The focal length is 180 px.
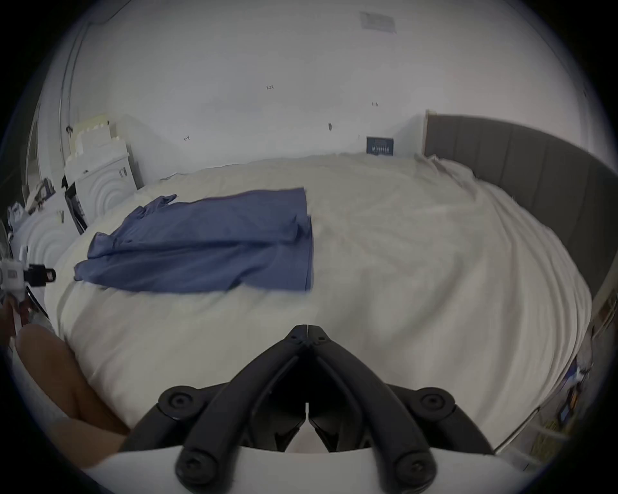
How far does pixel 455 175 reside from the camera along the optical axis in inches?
19.26

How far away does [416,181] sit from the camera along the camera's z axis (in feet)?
1.506

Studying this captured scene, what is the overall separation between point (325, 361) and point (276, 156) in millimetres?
1164

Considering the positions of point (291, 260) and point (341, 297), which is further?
point (291, 260)

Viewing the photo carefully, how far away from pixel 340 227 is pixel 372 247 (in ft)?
0.227

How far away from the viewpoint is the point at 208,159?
103.4 cm

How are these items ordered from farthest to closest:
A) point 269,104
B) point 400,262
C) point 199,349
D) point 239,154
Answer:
point 239,154 > point 269,104 > point 400,262 > point 199,349

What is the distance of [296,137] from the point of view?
37.94 inches

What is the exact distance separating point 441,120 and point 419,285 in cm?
97.5

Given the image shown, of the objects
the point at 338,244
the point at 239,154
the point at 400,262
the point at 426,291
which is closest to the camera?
the point at 426,291

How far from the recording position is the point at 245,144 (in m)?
0.987

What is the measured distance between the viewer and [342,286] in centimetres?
20.0

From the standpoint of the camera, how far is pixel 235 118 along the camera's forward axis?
0.886 m

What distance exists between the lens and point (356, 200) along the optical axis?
1.229ft

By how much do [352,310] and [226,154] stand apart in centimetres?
123.0

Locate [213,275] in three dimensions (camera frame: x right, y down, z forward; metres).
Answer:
(-0.121, 0.036, 0.210)

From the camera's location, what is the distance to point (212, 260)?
226 millimetres

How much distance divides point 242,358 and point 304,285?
0.331 ft

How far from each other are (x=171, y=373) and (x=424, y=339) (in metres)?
0.248

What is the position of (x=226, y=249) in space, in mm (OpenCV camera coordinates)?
(-118, 4, 244)

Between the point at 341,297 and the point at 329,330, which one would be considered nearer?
the point at 329,330

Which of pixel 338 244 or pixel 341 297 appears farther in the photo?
pixel 338 244

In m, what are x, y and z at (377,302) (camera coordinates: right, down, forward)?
(0.072, 0.059, 0.179)
